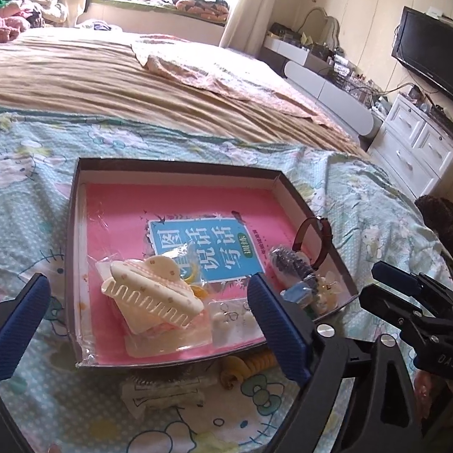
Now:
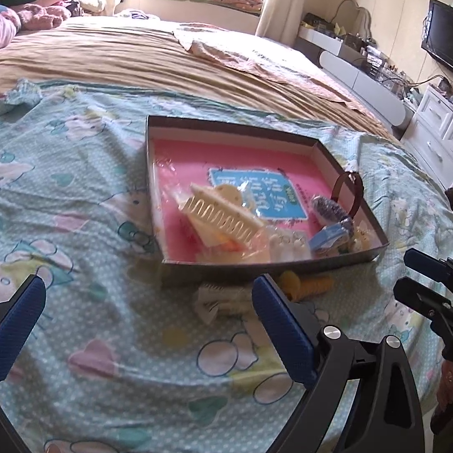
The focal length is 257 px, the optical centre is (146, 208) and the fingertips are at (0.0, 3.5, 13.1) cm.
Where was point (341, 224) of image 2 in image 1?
[303, 282]
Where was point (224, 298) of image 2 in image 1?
[152, 395]
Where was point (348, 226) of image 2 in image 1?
[311, 283]
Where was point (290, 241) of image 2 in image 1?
[238, 315]
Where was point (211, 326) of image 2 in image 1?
[141, 419]
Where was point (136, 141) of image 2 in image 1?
[68, 187]
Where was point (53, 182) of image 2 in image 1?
out of view
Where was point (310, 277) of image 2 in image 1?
[260, 355]
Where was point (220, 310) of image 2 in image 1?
[148, 406]
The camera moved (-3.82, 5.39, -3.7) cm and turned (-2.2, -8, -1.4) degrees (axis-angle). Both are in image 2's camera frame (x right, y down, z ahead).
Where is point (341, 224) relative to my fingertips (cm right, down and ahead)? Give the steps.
In image 1: (303, 282)
Lens distortion: too large to triangulate
Depth ≈ 23.6 cm
Right of the camera ≈ 22.7 cm
Down from the camera ≈ 1.8 cm
Offset = (right, down, depth) − fingertips = (22.7, 1.8, 23.6) − (0.0, 3.5, 13.1) = (22.7, -1.7, 10.5) cm
Between the fingers? no
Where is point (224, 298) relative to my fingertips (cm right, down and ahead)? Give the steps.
In image 1: (152, 395)
Lens distortion: too large to triangulate
Depth ≈ 18.2 cm
Right of the camera ≈ 5.9 cm
Down from the camera ≈ 6.9 cm
Offset = (right, down, depth) − fingertips = (5.9, 6.9, 18.2) − (0.0, 3.5, 13.1) = (5.9, 3.4, 5.1) cm
Between the fingers? no
